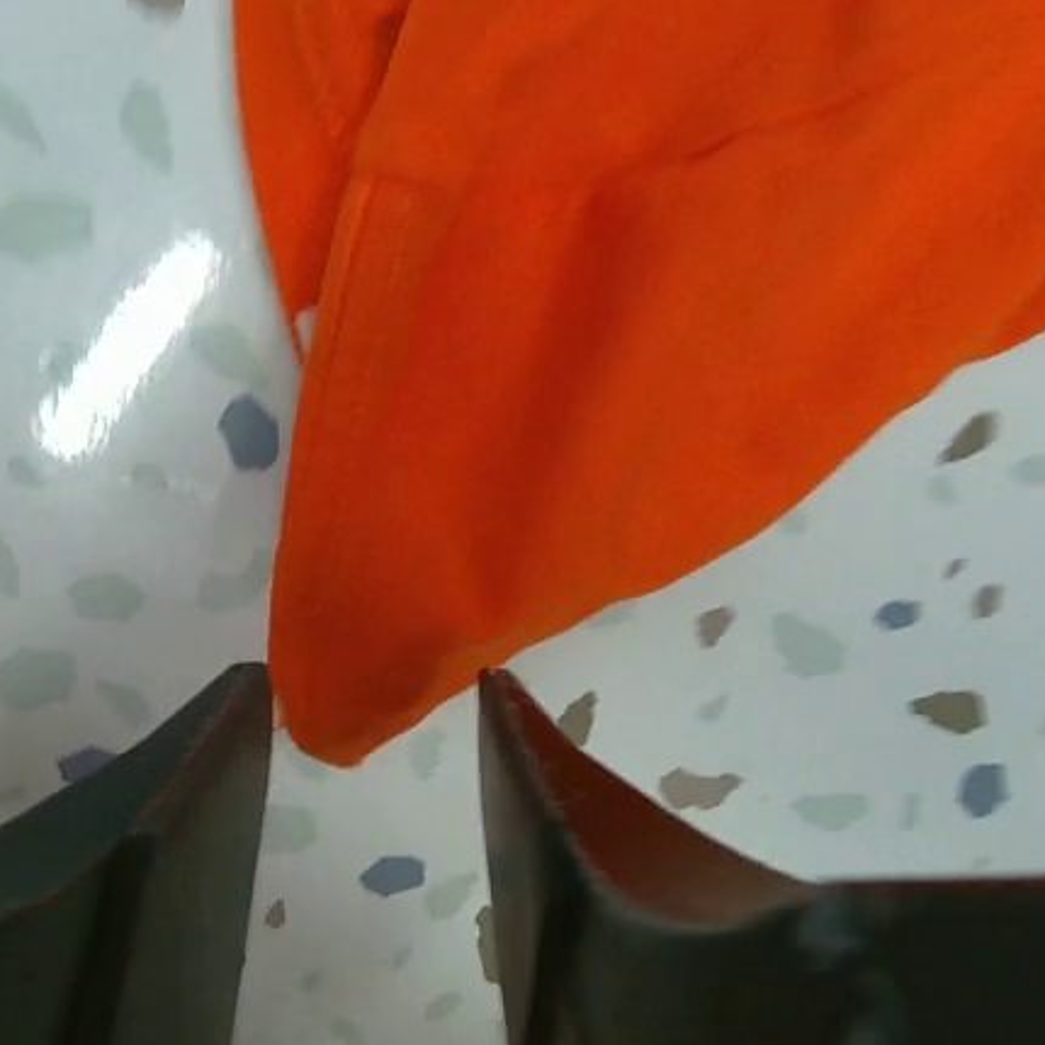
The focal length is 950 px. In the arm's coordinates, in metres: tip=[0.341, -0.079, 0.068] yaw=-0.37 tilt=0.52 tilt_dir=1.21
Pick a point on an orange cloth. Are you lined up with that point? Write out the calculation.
Orange cloth: pixel (642, 215)
Going straight down, the gripper lands at: (380, 580)
Error right in the picture ≈ 0.047 m
Error up in the picture ≈ 0.070 m
Picture right, in the arm's axes = (cos(yaw), sin(yaw)) = (cos(-0.37), sin(-0.37)) = (0.932, -0.362)
Picture up, in the arm's axes = (-sin(yaw), cos(yaw)) = (0.362, 0.932)
Move = error right · picture right + error up · picture up = 0.047 · (0.932, -0.362) + 0.070 · (0.362, 0.932) = (0.069, 0.048) m
Target = tip + move = (0.341, -0.079) + (0.069, 0.048) = (0.410, -0.031) m
Length of the move = √(0.069² + 0.048²) = 0.084 m
Lined up (within 0.02 m)? 0.084 ≥ 0.02, so no
